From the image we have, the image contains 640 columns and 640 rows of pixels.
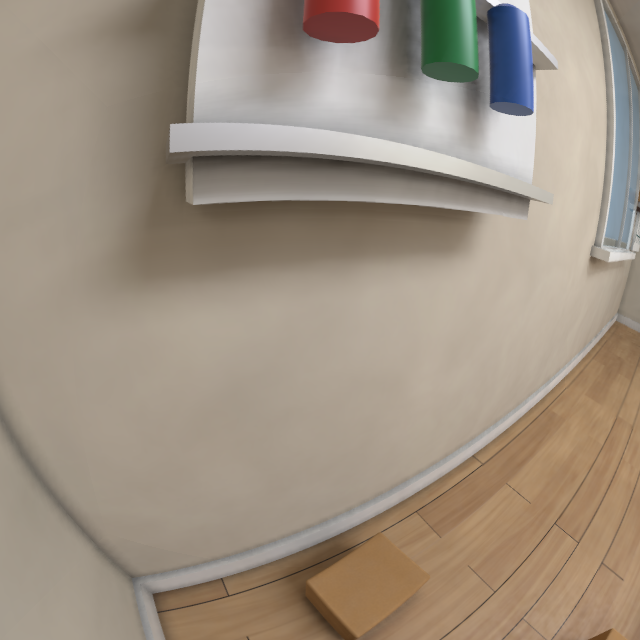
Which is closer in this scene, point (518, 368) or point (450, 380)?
point (450, 380)

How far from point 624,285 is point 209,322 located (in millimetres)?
4011

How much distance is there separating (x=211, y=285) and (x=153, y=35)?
31.9 cm

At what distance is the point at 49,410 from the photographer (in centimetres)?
31.0

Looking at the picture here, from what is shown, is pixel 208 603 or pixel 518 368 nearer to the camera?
pixel 208 603

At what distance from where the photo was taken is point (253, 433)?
19.67 inches

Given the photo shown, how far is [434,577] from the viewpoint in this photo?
641mm

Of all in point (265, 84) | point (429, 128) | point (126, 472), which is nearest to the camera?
point (265, 84)

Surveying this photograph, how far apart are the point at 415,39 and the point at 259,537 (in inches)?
38.73

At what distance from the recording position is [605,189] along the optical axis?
0.97 meters

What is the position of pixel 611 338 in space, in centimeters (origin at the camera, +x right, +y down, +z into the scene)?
(276.3, 17.5, 208.2)

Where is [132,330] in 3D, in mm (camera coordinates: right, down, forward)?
(-231, 13, 341)

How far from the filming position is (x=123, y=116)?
24.1cm

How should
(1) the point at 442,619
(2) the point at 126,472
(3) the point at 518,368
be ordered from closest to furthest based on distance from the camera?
(2) the point at 126,472 → (1) the point at 442,619 → (3) the point at 518,368

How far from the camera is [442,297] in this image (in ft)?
1.97

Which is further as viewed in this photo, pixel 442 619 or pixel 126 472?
pixel 442 619

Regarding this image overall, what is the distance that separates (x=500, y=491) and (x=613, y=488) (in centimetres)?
59.7

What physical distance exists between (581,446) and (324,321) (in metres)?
1.46

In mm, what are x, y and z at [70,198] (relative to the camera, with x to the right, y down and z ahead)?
(-269, -131, 248)

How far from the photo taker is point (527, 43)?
22.2cm

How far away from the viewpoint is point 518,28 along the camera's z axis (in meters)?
0.21

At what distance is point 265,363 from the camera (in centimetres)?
45.7

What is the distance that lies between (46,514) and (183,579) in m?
0.45
